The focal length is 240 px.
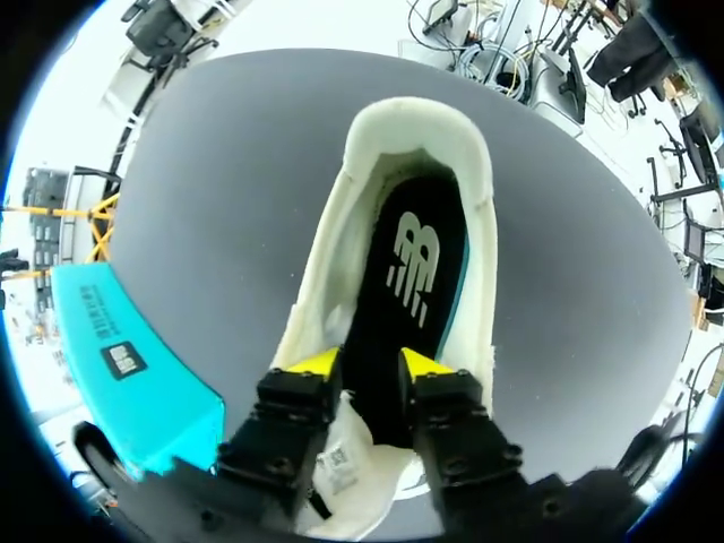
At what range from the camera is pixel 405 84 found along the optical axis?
0.17 meters

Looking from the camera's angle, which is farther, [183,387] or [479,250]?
[183,387]

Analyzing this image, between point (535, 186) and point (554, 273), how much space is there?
0.247 feet

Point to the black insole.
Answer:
[412,273]

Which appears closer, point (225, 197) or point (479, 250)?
point (479, 250)

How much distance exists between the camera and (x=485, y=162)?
0.07 meters

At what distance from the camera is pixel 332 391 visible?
79mm

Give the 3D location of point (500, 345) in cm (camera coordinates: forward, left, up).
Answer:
(16.7, -11.0, -6.5)

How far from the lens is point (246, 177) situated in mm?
192

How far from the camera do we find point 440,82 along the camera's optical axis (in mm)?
162

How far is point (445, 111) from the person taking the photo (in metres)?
0.06

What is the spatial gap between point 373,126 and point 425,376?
0.09m

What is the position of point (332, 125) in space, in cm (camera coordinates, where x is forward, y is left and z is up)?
(17.8, 3.0, 12.2)

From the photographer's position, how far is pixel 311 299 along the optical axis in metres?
0.10

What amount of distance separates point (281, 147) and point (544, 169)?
236mm

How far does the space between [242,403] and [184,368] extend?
0.09m

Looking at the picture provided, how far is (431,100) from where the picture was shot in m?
0.17

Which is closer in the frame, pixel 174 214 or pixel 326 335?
pixel 326 335
